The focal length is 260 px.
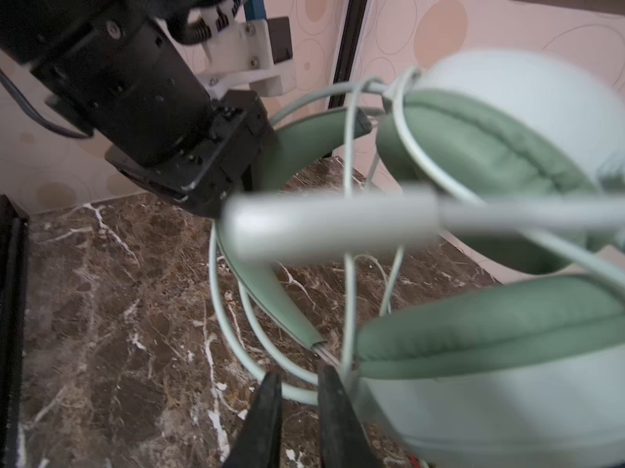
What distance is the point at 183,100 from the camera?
12.9 centimetres

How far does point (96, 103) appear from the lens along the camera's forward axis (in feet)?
0.362

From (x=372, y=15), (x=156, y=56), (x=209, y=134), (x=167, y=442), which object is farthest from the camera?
(x=372, y=15)

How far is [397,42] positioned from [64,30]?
64.6 centimetres

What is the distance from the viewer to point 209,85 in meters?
0.147

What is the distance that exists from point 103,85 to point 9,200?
0.581 metres

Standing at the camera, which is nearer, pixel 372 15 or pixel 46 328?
pixel 46 328

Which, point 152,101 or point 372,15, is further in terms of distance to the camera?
point 372,15

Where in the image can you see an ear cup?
(494, 332)

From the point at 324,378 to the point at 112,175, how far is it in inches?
24.81

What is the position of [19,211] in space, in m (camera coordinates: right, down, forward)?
(-0.556, -0.040, 0.471)

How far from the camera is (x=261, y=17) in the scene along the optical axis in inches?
6.88

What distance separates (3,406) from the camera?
0.838ft

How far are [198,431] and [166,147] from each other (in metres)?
0.280

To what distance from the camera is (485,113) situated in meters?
0.085

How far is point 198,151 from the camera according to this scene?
0.441 feet

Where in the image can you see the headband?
(283, 162)

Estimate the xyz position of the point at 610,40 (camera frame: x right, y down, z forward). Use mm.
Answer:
(390, -239, 360)

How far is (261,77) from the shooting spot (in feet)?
0.596
